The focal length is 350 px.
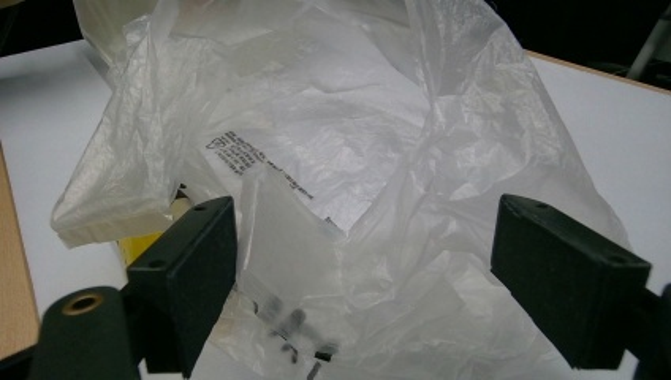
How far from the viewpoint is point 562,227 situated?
0.075m

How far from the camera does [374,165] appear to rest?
0.269m

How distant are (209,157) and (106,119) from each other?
0.468 feet

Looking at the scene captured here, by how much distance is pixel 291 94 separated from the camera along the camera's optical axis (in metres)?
0.315

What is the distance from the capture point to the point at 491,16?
126mm

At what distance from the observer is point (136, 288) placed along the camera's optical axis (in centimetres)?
6.2

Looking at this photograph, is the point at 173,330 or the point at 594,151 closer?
the point at 173,330

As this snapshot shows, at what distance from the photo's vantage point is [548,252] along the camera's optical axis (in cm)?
7.5

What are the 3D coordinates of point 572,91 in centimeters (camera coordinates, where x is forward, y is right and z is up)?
(34.8, 24.2, 10.0)

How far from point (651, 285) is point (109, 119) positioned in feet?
0.961

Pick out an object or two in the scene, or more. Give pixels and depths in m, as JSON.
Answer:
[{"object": "bag", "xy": [341, 159], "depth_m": 0.275}]

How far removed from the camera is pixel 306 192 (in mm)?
251

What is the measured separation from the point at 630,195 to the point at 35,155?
1.599ft

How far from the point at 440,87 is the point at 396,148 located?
15.1 centimetres

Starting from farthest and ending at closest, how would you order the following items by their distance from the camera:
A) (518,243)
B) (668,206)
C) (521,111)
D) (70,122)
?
(70,122) → (668,206) → (521,111) → (518,243)

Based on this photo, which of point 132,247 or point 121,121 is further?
point 132,247

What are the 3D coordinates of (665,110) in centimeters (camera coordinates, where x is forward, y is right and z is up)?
(31.8, 30.7, 7.4)

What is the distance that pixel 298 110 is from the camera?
0.315 m
